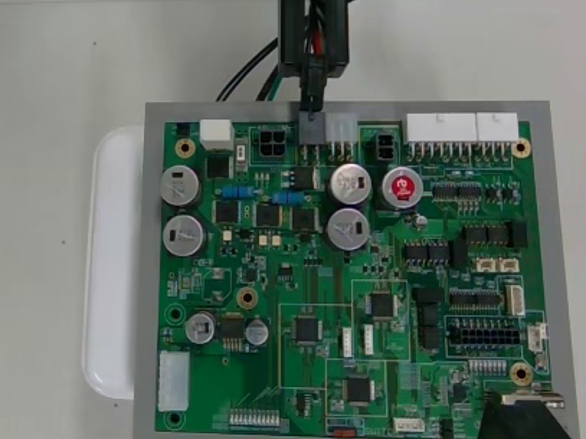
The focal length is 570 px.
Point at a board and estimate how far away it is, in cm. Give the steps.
Position in the image: (268, 315)
Edges: (160, 274), (542, 282)
Size in pixels = sqrt((542 - 160)**2 + (282 - 274)**2) = 382 px
Physical size ~ 16.9 cm
Depth = focal length * physical size / size in pixels = 570 * 16.9 / 382 = 25.2 cm
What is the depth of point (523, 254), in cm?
24.8
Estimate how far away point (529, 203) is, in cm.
25.2
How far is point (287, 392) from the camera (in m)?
0.25
